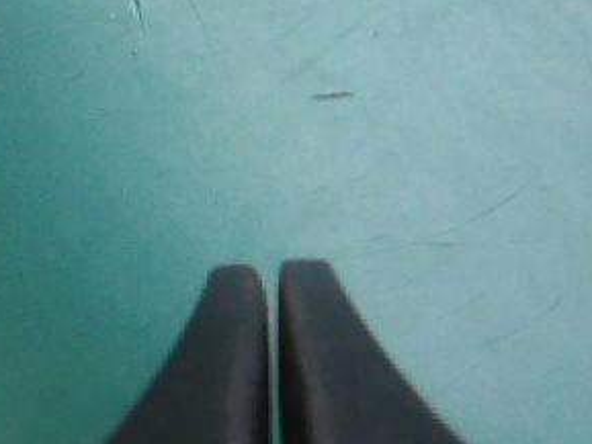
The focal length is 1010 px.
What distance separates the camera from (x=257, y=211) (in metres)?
0.22

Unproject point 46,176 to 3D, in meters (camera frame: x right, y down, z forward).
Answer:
(-0.055, -0.010, 0.222)

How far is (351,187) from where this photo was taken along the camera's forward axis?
0.732 ft

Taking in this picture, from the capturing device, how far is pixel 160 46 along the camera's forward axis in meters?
0.23

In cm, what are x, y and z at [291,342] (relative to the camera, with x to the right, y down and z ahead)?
(0.0, 1.1, 9.9)

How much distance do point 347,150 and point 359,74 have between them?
0.02 m

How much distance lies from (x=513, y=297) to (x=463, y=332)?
0.51 inches

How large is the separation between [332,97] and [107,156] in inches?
2.05

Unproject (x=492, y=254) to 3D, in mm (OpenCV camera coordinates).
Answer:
(42, 7, 221)

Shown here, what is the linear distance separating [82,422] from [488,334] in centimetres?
8.5

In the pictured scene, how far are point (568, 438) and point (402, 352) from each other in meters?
0.04

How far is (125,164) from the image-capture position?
22.3 centimetres

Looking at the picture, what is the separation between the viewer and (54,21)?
8.96 inches

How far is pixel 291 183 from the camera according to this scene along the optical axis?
0.22m

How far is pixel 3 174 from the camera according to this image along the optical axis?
8.74 inches

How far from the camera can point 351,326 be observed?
10.1cm

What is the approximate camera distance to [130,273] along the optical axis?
219 millimetres
